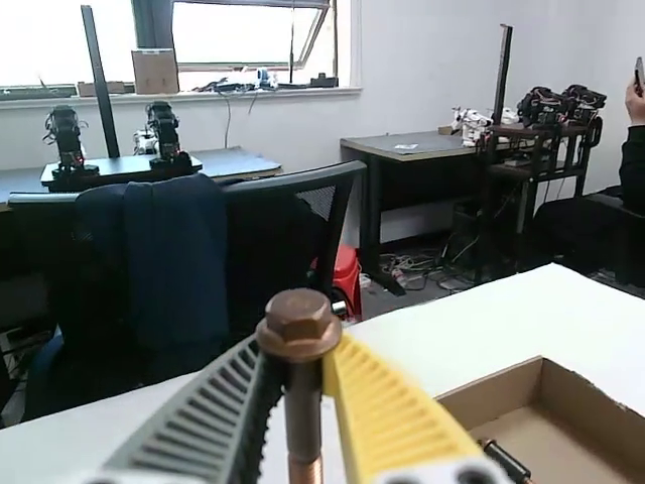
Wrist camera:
I'd like the distance from the camera to the dark jacket near (166, 262).

0.58 metres

I'd like the distance from the camera to the desk near (423, 151).

1.89 metres

I'd like the distance from the camera to point (544, 393).

0.47 metres

I'd like the distance from the camera to point (410, 93).

2.35 metres

I'd like the distance from the camera to point (442, 44).

2.34 metres

I'd like the distance from the camera to point (274, 38).

2.06 metres

